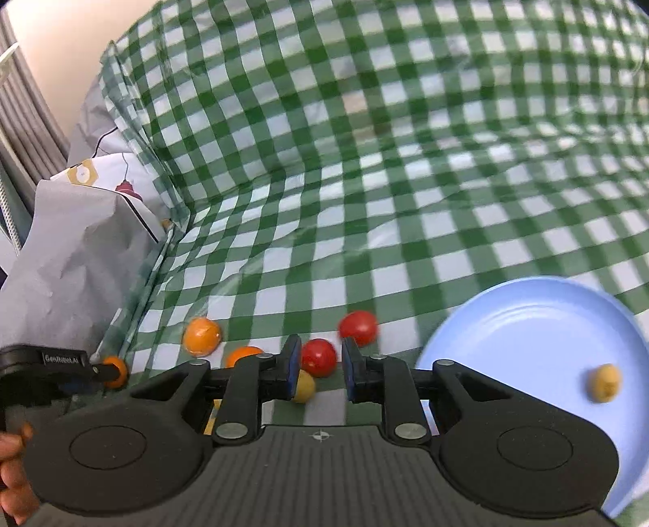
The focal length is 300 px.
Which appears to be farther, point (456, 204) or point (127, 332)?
point (127, 332)

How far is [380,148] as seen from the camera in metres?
0.444

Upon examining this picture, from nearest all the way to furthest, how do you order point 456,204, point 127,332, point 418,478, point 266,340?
point 418,478 < point 266,340 < point 456,204 < point 127,332

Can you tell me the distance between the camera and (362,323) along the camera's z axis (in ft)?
0.804

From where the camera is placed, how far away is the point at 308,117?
1.406 ft

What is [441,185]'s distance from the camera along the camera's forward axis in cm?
35.1

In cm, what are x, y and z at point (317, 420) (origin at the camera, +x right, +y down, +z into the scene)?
(-0.3, 11.6, 21.4)

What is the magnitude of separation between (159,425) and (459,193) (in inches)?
14.15

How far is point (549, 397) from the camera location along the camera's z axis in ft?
0.512

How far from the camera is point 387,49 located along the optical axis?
35.2 cm

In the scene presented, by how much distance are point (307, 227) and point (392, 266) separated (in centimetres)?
13.1

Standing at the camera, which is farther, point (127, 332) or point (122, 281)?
point (122, 281)

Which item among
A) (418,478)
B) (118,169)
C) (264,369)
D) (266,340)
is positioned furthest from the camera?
(118,169)

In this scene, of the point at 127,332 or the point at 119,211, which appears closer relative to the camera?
the point at 127,332

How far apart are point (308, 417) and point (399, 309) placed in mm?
120

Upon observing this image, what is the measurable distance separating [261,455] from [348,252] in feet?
0.923

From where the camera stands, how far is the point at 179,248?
1.503 ft

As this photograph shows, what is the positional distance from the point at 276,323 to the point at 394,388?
0.226 metres

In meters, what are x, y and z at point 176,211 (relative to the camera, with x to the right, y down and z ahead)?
(-0.250, -0.104, 0.473)

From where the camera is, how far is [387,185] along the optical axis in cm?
38.3

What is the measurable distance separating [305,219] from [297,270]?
94mm

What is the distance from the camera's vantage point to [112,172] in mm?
434

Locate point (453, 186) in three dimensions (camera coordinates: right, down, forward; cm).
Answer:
(16.4, -10.6, 34.2)
